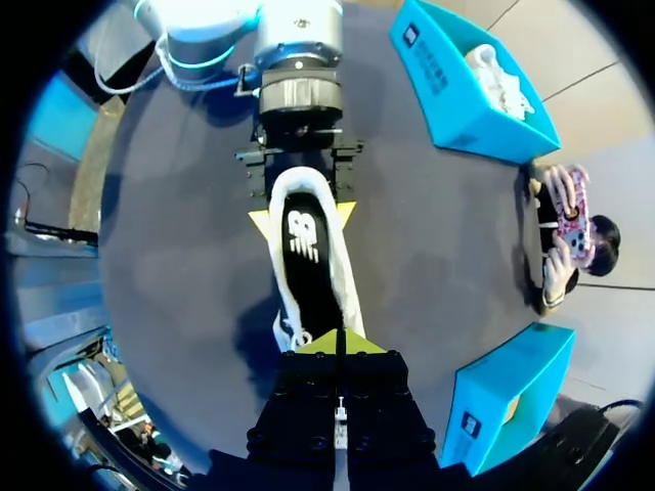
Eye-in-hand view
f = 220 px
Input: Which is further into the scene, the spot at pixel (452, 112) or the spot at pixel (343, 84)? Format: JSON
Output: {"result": "spot at pixel (343, 84)"}
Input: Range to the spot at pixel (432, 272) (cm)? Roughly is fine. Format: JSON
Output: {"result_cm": 31}
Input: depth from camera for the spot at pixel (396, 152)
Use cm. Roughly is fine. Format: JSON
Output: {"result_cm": 30}
